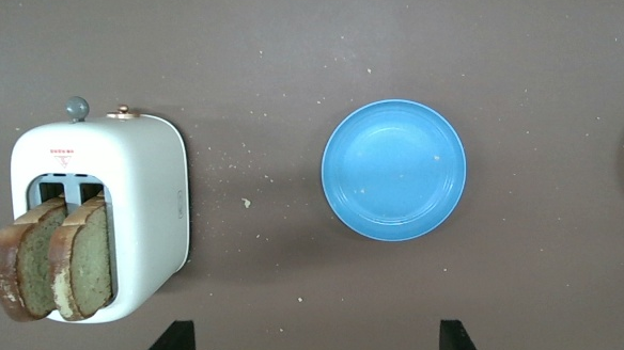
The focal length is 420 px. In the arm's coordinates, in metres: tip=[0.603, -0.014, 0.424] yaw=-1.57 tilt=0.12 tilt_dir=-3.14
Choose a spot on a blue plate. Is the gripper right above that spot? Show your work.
Blue plate: at (392, 172)
Where the gripper would land: (337, 155)
Offset right in the image ≈ 0.076 m
Offset up in the image ≈ -0.026 m
Image right, in the arm's axes = (cos(yaw), sin(yaw)) = (cos(-1.57), sin(-1.57)) = (0.001, -1.000)
Image up, in the arm's axes = (-sin(yaw), cos(yaw)) = (1.000, 0.001)
Move = offset right * image right + offset up * image up = 0.076 * (0.001, -1.000) + (-0.026) * (1.000, 0.001) = (-0.026, -0.076) m
New position = tip + move = (0.603, -0.014) + (-0.026, -0.076) = (0.577, -0.090) m
Length of the move = sqrt((-0.026)^2 + (-0.076)^2) = 0.080 m
Lined up (within 0.02 m)? 0.080 >= 0.02, so no
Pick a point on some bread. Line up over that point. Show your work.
Bread: at (27, 300)
Where the gripper would land: (337, 155)
Offset right in the image ≈ -0.289 m
Offset up in the image ≈ -0.095 m
Image right, in the arm's axes = (cos(yaw), sin(yaw)) = (cos(-1.57), sin(-1.57)) = (0.001, -1.000)
Image up, in the arm's axes = (-sin(yaw), cos(yaw)) = (1.000, 0.001)
Move = offset right * image right + offset up * image up = -0.289 * (0.001, -1.000) + (-0.095) * (1.000, 0.001) = (-0.095, 0.289) m
New position = tip + move = (0.603, -0.014) + (-0.095, 0.289) = (0.508, 0.275) m
Length of the move = sqrt((-0.095)^2 + 0.289^2) = 0.304 m
Lined up already (within 0.02 m)? 0.304 >= 0.02, so no
